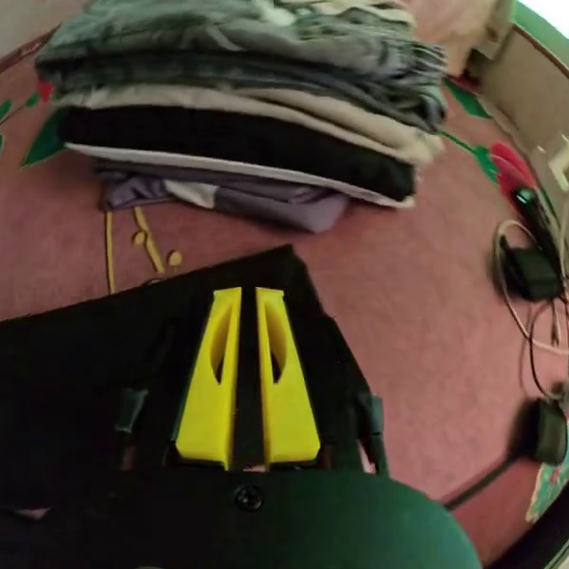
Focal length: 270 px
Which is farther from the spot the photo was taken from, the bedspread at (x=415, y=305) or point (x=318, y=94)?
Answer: The bedspread at (x=415, y=305).
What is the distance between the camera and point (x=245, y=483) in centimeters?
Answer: 4.5 cm.
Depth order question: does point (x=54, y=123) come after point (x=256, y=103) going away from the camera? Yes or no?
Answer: Yes.
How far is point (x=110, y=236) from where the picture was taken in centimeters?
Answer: 26.6 cm.
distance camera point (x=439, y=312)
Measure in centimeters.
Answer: 27.8 cm.
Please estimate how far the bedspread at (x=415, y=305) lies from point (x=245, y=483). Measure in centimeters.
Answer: 27.7 cm.
